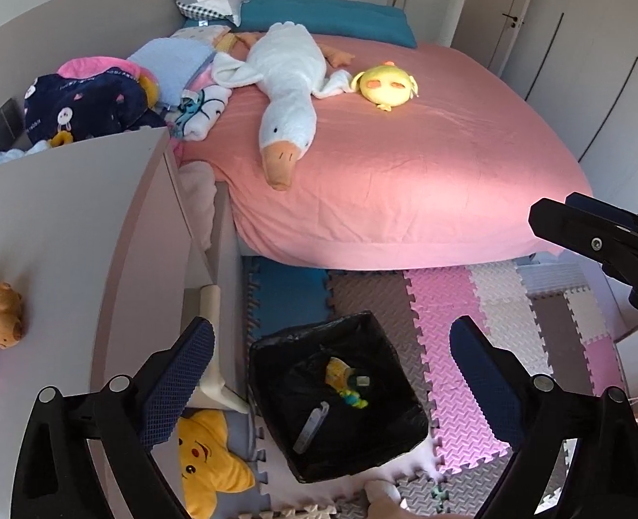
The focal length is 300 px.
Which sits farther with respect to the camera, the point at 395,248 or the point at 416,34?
the point at 416,34

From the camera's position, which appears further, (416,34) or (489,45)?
(416,34)

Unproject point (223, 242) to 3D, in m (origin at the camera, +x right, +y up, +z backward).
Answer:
(-0.203, 0.036, -0.612)

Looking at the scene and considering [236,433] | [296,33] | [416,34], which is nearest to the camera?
[236,433]

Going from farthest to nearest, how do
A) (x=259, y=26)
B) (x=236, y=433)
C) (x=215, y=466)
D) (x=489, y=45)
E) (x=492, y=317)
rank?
1. (x=489, y=45)
2. (x=259, y=26)
3. (x=492, y=317)
4. (x=236, y=433)
5. (x=215, y=466)

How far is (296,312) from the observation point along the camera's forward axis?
956mm

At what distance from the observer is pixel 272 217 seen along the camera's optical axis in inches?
29.56

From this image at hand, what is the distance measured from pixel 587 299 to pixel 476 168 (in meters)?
1.080

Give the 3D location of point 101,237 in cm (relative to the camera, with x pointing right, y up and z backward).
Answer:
(-16.5, 1.4, -18.1)

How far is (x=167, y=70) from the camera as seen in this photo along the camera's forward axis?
2.001 ft

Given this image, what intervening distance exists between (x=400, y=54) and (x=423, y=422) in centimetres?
161.5

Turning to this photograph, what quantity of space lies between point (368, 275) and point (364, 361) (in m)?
0.348

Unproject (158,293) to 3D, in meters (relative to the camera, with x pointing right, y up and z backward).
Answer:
(-0.158, -0.035, -0.261)

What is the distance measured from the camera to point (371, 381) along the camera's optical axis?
0.765 m

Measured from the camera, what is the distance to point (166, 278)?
0.290m

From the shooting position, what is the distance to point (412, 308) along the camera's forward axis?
3.230ft

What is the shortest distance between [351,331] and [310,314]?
0.214m

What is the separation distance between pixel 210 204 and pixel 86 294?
0.453 metres

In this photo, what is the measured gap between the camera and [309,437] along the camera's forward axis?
0.689m

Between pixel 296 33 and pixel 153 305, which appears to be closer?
pixel 153 305

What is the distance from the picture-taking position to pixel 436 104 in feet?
3.093

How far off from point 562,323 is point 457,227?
29.98 inches

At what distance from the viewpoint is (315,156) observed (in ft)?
2.247
